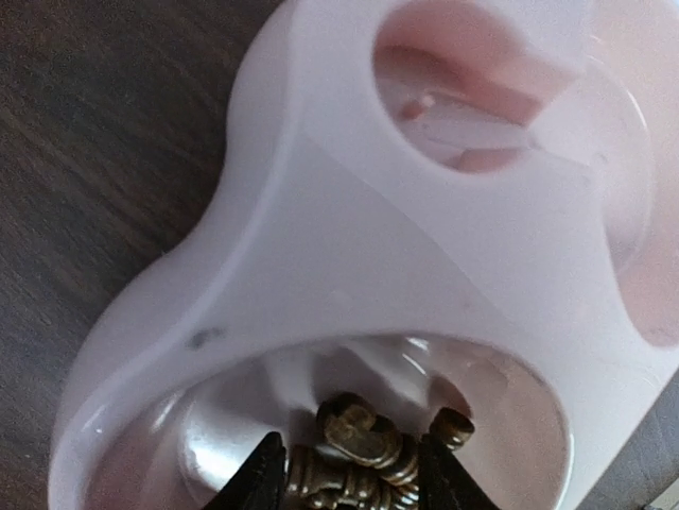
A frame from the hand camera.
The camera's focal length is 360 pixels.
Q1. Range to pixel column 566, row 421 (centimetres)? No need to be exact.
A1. 7

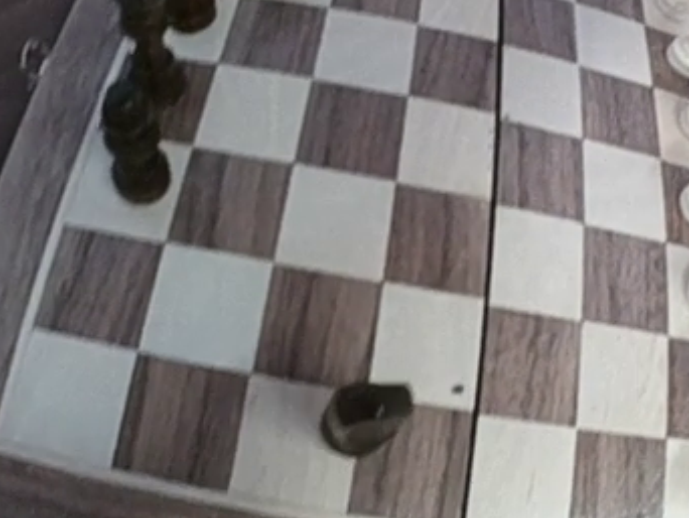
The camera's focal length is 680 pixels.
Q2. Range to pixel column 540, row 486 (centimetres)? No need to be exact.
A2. 17

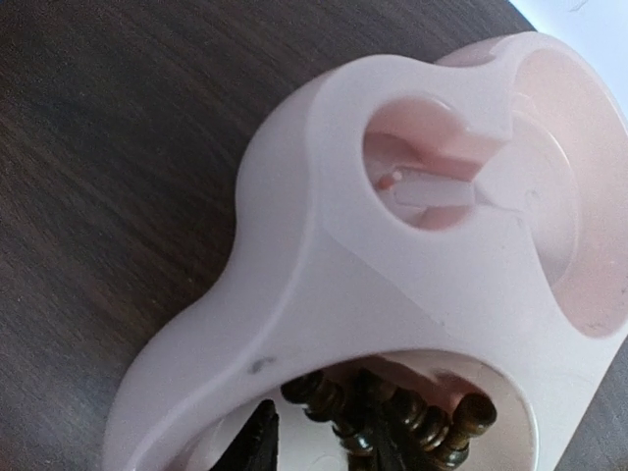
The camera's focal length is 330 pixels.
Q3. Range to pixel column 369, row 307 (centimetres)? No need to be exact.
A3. 7

